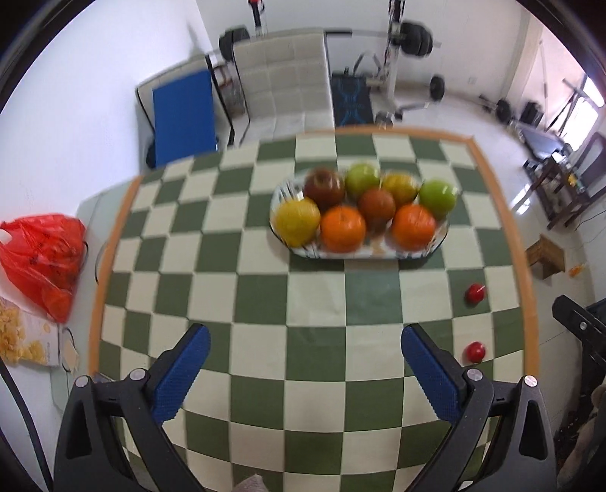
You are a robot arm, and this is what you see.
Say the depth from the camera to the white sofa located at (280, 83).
80.5 centimetres

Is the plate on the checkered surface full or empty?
The plate is full, with several pieces of fruit on it.

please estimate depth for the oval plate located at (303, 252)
31.1 centimetres

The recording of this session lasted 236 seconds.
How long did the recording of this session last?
The recording lasted 236 seconds.

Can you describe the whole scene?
A plate of colourful fruit sits on a green and cream checkered surface, with two small red items off to the right. Gripper fingers with blue pads reach in from the bottom. White seats and gym equipment can be seen in the room behind.

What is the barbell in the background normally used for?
Lifting weights for exercise

